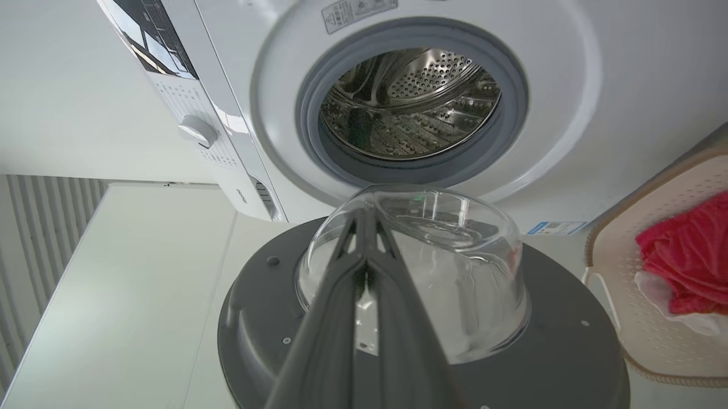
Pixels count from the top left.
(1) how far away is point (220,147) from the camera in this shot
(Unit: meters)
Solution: 0.477 m
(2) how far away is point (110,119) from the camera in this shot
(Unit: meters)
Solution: 1.204 m
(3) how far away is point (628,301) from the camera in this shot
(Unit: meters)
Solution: 0.452 m
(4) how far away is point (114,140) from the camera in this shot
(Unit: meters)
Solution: 1.318 m
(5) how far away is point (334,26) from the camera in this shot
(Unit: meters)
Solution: 0.311 m
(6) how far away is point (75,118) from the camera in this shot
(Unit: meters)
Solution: 1.200 m
